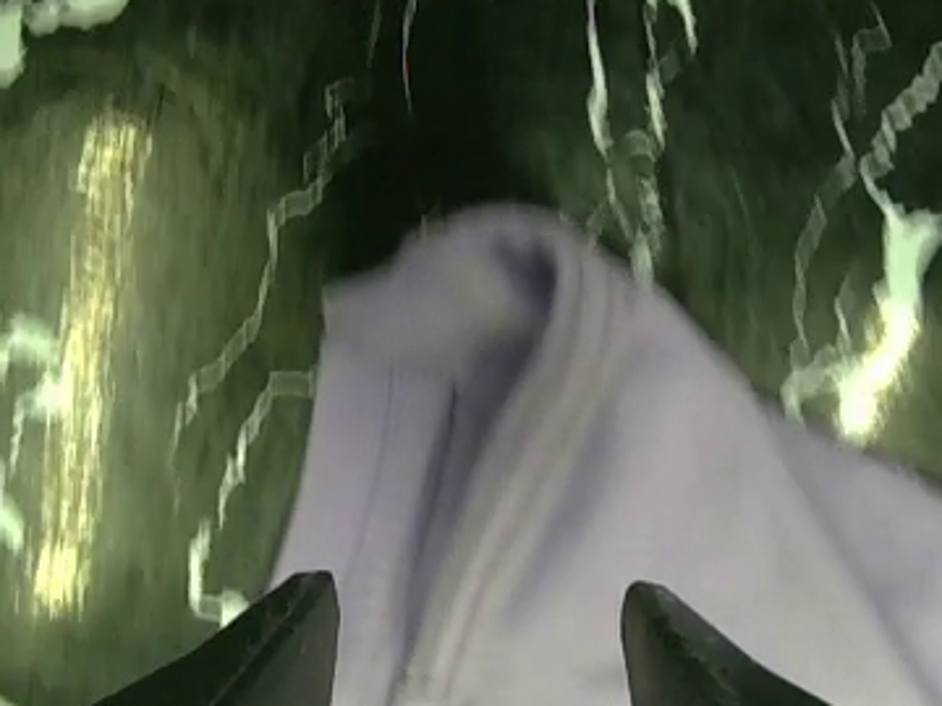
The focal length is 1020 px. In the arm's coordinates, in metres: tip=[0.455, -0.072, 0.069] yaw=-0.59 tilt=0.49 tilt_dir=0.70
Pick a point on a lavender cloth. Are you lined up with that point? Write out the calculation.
Lavender cloth: pixel (532, 440)
Spot straight below the gripper: (443, 470)
Error right in the picture ≈ 0.017 m
Error up in the picture ≈ 0.005 m
Picture right, in the arm's axes = (cos(yaw), sin(yaw)) = (cos(-0.59), sin(-0.59)) = (0.831, -0.556)
Picture up, in the arm's axes = (-sin(yaw), cos(yaw)) = (0.556, 0.831)
Move = error right * picture right + error up * picture up = 0.017 * (0.831, -0.556) + 0.005 * (0.556, 0.831) = (0.017, -0.005) m
Goal = tip + move = (0.455, -0.072) + (0.017, -0.005) = (0.472, -0.077) m
Distance to move = sqrt(0.017^2 + (-0.005)^2) = 0.018 m
Lined up (within 0.02 m)? 0.018 < 0.02, so yes
